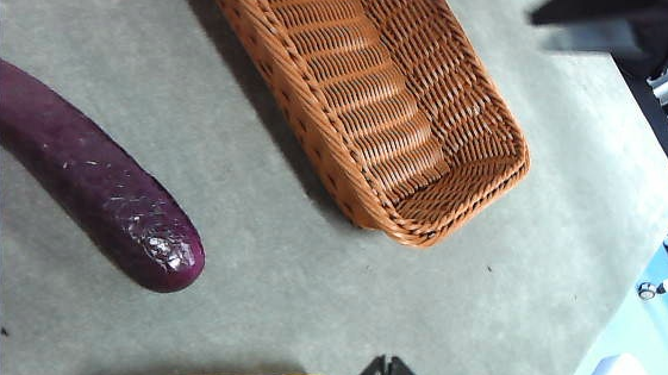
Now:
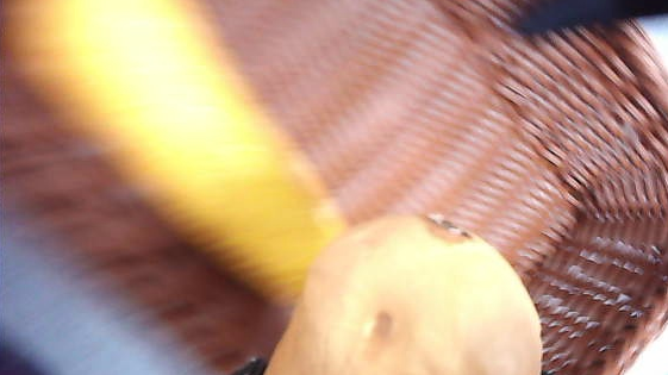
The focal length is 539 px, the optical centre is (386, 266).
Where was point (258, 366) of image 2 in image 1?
on the gripper
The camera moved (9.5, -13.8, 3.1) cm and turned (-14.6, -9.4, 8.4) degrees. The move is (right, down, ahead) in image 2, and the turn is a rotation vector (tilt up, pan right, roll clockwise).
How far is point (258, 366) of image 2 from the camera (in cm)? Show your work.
In image 1: it moves with the camera, so can't triangulate
Depth ≈ 12.5 cm
